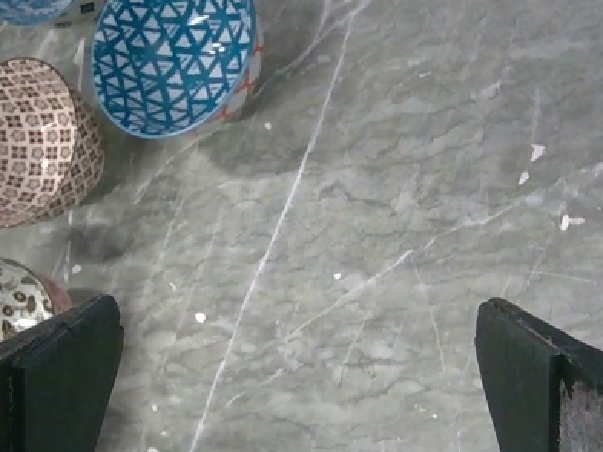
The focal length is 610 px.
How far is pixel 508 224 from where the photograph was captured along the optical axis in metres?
0.320

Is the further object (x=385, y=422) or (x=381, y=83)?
(x=381, y=83)

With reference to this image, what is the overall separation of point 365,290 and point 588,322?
4.68 inches

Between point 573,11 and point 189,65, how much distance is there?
237 mm

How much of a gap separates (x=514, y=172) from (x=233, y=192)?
17.4cm

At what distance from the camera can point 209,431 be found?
1.239 ft

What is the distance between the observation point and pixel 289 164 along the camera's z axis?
0.378 m

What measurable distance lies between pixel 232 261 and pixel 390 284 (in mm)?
105

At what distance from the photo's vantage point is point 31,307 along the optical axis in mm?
432

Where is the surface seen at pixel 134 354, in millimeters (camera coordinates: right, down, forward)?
(-113, 87, 408)

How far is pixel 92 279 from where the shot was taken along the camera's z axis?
1.413 feet

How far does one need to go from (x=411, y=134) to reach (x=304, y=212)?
7.9 cm

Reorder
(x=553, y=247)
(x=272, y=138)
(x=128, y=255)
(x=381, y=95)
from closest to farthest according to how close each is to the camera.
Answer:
(x=553, y=247), (x=381, y=95), (x=272, y=138), (x=128, y=255)

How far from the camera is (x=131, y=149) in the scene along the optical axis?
17.00 inches

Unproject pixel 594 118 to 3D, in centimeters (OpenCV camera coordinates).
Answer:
(15.3, -5.6, 30.9)

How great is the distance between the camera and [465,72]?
1.115 feet

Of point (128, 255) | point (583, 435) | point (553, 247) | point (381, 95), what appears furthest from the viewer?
point (128, 255)

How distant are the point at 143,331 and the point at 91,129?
0.137 m

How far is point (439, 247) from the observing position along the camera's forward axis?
333 mm

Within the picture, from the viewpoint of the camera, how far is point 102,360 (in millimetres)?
135

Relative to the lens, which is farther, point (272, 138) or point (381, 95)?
point (272, 138)

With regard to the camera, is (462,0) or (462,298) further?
(462,0)

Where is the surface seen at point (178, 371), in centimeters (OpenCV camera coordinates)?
(-7.9, 9.5, 39.2)
